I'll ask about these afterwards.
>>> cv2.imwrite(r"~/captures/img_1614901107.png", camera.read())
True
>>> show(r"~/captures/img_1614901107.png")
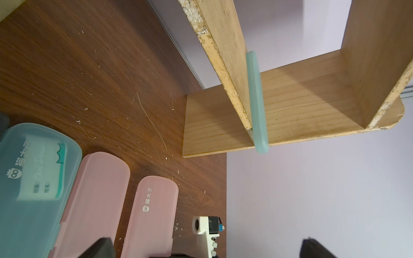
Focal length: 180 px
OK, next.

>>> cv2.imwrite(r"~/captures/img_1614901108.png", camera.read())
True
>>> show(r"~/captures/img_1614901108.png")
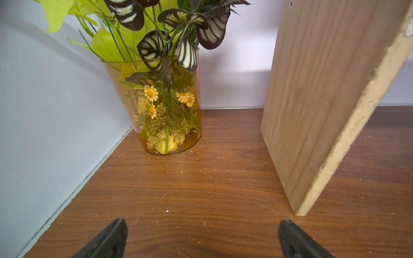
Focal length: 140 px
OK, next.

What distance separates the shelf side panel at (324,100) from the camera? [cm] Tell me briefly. That's 13.8 cm.
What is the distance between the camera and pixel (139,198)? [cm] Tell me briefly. About 23.1 cm.
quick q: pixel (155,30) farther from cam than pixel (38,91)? no
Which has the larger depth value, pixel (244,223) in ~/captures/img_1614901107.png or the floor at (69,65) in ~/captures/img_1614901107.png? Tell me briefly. Pixel (244,223) in ~/captures/img_1614901107.png is further away.
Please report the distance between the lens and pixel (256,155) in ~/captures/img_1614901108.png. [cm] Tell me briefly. Approximately 28.4 cm.
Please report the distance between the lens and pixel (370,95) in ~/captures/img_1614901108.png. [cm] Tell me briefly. I'd estimate 10.0 cm.
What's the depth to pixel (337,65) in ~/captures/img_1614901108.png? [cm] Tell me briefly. Approximately 12.3 cm.
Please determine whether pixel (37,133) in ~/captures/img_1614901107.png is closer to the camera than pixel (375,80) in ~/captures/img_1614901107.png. yes
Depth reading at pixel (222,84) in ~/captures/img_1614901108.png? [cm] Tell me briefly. Roughly 44.0 cm.
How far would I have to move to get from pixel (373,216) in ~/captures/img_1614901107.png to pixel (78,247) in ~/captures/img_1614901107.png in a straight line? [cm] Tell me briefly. 83.5 cm or so.
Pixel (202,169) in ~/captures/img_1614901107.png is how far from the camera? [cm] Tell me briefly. About 60.3 cm.
